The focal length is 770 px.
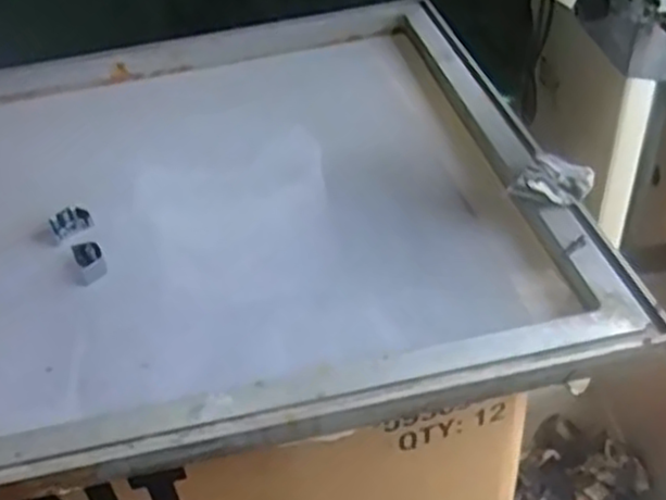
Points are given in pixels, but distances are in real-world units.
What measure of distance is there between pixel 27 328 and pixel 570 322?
45.8 cm

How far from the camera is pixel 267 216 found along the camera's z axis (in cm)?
76.9

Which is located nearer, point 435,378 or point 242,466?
point 435,378

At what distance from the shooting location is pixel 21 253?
0.701 m

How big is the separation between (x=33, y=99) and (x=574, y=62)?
0.966 metres

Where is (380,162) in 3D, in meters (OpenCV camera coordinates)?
(0.048, -0.087, 0.774)

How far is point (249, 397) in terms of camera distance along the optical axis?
1.710 ft

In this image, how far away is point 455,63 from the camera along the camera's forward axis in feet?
2.702

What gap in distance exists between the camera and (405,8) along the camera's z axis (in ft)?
3.080

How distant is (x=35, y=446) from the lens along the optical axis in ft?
1.658

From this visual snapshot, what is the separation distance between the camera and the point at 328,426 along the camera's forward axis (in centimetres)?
51.3

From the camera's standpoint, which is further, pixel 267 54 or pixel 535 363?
pixel 267 54

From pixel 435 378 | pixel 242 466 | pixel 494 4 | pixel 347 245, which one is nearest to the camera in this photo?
pixel 435 378

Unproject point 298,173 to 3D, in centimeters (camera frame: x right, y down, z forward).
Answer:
(-3.6, -7.9, 79.3)

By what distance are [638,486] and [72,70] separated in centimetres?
90.1

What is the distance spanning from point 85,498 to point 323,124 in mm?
440

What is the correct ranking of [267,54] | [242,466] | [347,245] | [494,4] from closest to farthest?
1. [242,466]
2. [347,245]
3. [267,54]
4. [494,4]

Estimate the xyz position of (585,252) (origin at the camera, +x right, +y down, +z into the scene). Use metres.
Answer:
(0.192, 0.002, 0.595)

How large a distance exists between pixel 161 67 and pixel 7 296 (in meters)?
0.367

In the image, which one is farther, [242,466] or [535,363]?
[242,466]

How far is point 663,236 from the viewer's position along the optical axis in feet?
2.719

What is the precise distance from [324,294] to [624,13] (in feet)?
1.142

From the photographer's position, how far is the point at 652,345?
528mm
